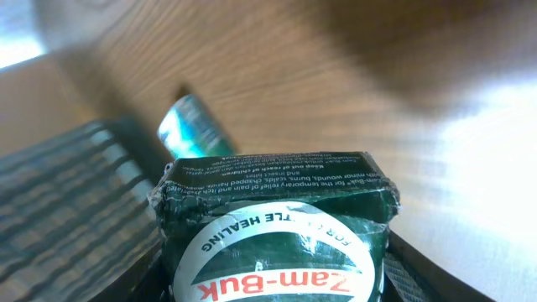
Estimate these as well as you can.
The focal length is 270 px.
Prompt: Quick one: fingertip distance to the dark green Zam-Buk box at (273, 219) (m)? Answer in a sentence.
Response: The separation between the fingertips and the dark green Zam-Buk box at (273, 219) measures 0.037 meters.

